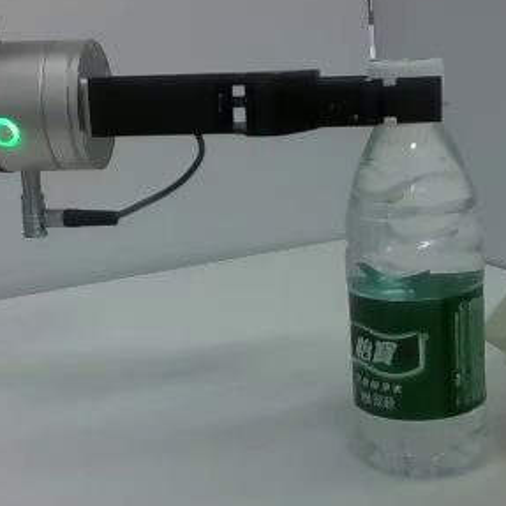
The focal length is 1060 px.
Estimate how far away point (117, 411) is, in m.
0.577
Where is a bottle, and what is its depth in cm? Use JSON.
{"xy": [413, 237], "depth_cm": 43.9}
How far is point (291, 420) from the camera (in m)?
0.545
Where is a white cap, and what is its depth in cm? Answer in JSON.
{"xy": [383, 69], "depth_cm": 43.7}
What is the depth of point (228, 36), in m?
0.880
